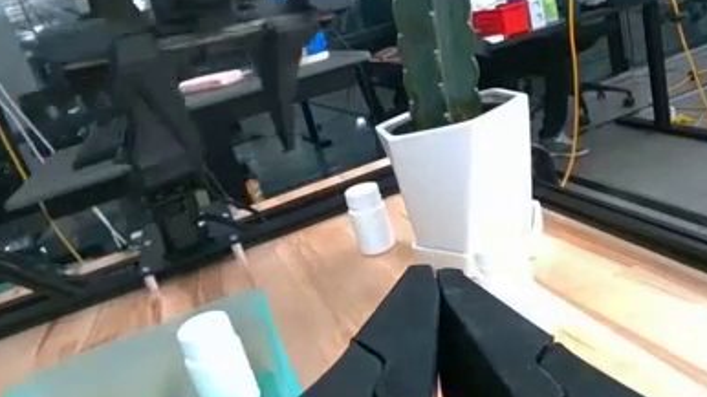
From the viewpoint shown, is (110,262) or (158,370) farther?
(110,262)

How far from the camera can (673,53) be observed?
4.033 metres

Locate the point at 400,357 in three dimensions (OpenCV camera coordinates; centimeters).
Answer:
(0.6, 1.9, 7.1)

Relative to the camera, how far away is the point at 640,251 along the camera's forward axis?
1.637 ft

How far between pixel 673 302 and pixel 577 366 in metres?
0.411

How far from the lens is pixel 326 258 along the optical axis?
0.671m

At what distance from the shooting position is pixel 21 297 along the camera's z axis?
757 millimetres

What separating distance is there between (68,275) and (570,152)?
10.176ft

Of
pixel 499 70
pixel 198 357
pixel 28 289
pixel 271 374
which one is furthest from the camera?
pixel 499 70

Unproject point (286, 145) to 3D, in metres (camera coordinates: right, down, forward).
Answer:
(-0.044, -0.036, 0.405)

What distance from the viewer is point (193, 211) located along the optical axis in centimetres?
74.7

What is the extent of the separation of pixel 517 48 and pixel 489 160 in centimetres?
251.1

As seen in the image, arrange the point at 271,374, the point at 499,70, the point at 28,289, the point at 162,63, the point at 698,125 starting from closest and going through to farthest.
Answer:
the point at 162,63, the point at 271,374, the point at 28,289, the point at 499,70, the point at 698,125

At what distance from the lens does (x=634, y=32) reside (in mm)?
3877

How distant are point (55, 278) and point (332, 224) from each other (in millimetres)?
338

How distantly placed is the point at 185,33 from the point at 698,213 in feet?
8.552

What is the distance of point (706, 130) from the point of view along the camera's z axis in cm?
314.5

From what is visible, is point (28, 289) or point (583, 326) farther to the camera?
point (28, 289)

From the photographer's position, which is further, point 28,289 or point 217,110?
point 217,110

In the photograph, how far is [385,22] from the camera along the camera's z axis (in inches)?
141.29

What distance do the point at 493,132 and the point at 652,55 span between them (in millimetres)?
3421

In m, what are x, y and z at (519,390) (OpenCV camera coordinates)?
(0.018, 0.021, 0.063)

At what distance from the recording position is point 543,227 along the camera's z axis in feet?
1.946
